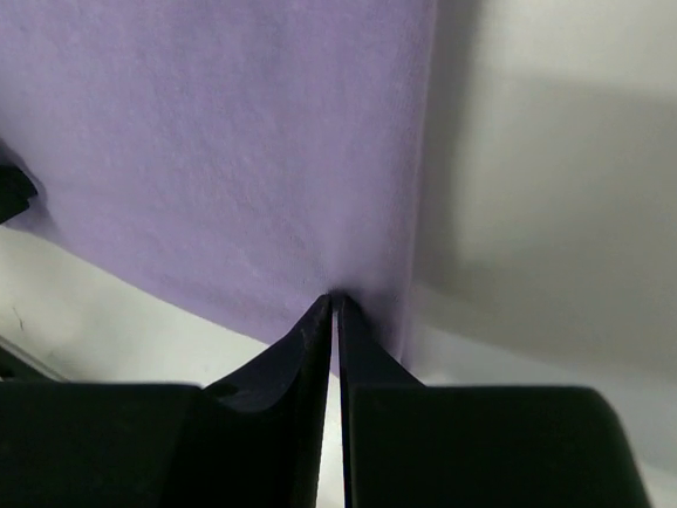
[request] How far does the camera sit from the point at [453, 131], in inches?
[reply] 3.8 in.
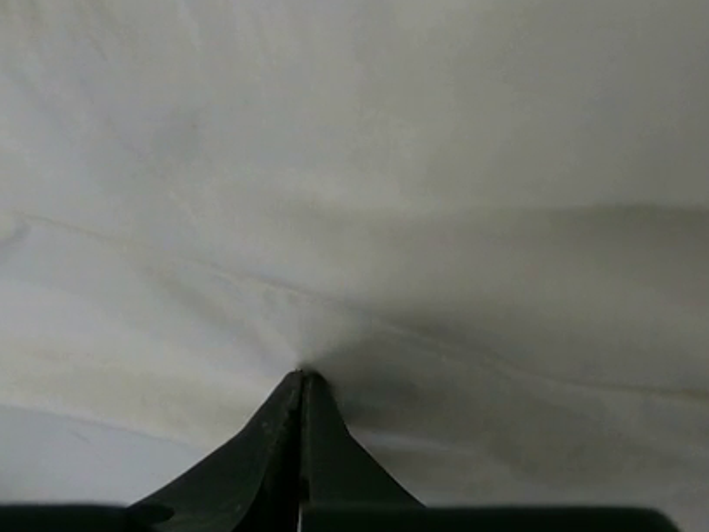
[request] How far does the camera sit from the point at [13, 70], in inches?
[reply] 5.2 in.
